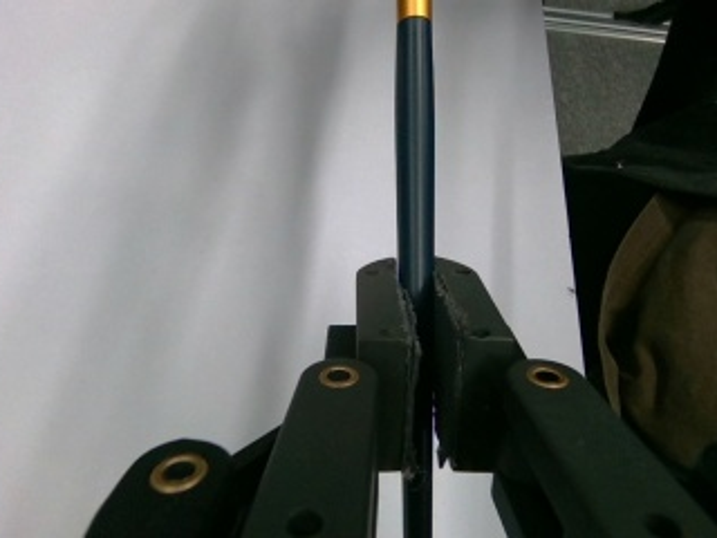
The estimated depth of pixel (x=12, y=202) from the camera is 20.7 cm.
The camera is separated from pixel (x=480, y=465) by 7.9 cm.
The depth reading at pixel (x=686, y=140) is 35.4 cm.
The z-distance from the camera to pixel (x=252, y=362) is 17.8 cm.
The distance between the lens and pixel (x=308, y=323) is 18.5 cm.
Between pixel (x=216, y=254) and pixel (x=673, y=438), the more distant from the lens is pixel (x=673, y=438).
